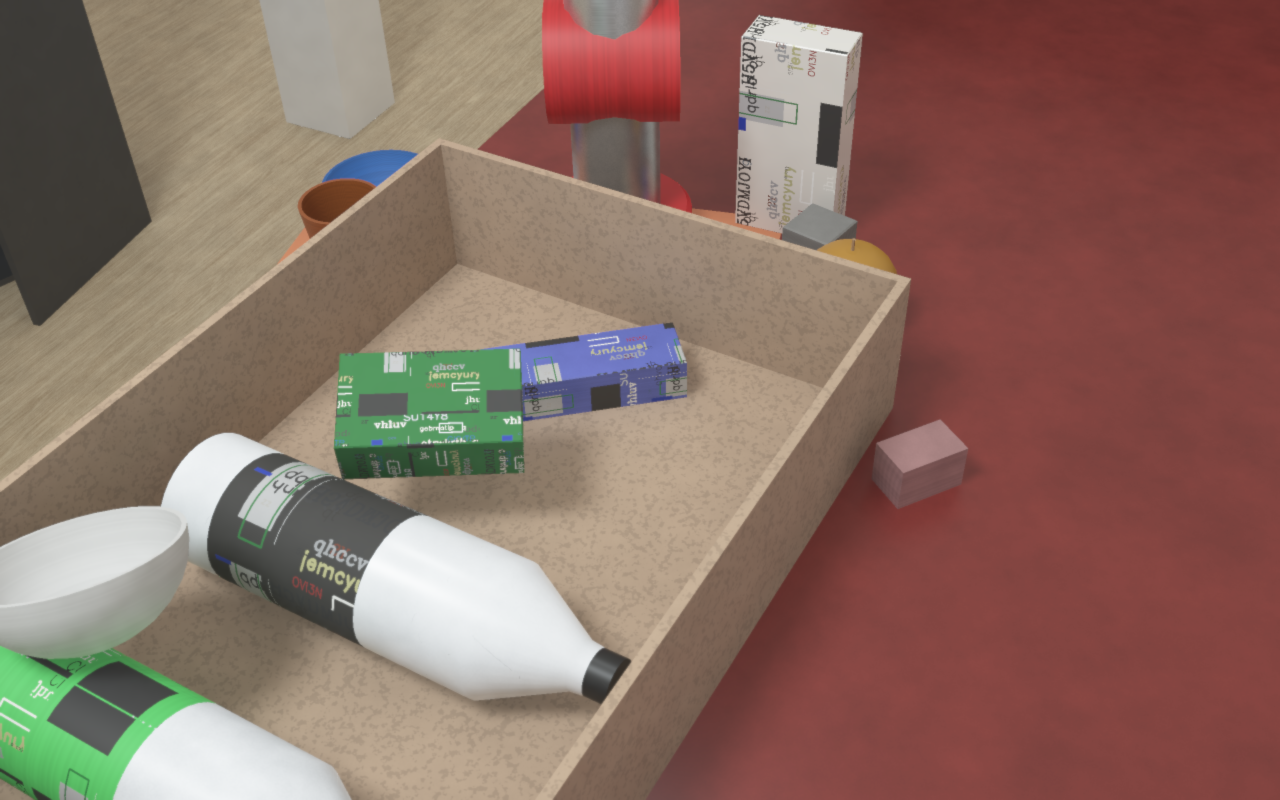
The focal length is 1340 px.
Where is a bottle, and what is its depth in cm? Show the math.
Location: (384, 575)
Endpoints: (364, 646), (427, 516)
Apparent span = sqrt((427 - 364)^2 + (646 - 516)^2) = 144 px
Real span ≈ 8.4 cm
Distance from the camera = focal length * real span / apparent span = 1340 * 8.4 / 144 = 78.2 cm
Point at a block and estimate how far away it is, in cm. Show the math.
Location: (919, 463)
Endpoints: (874, 481), (964, 446)
Apparent span = sqrt((964 - 874)^2 + (481 - 446)^2) = 97 px
Real span ≈ 6.6 cm
Distance from the camera = focal length * real span / apparent span = 1340 * 6.6 / 97 = 91.2 cm
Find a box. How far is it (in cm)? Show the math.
Location: (794, 120)
Endpoints: (783, 226), (803, 23)
Apparent span = sqrt((803 - 783)^2 + (226 - 23)^2) = 204 px
Real span ≈ 17.5 cm
Distance from the camera = focal length * real span / apparent span = 1340 * 17.5 / 204 = 115.0 cm
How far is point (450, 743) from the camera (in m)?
0.790
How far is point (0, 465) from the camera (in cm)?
203.2
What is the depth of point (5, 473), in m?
2.018
